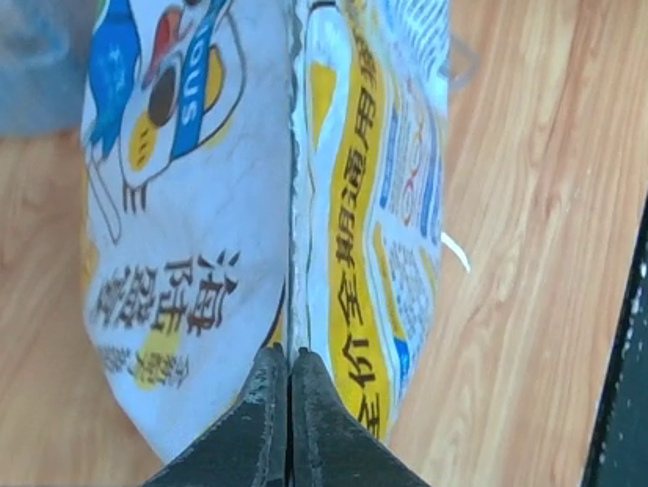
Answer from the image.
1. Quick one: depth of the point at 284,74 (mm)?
~170mm
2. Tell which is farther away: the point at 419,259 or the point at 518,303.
The point at 518,303
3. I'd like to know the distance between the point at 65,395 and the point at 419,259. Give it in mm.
~253mm
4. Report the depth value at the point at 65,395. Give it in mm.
~399mm
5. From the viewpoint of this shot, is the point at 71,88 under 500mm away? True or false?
True
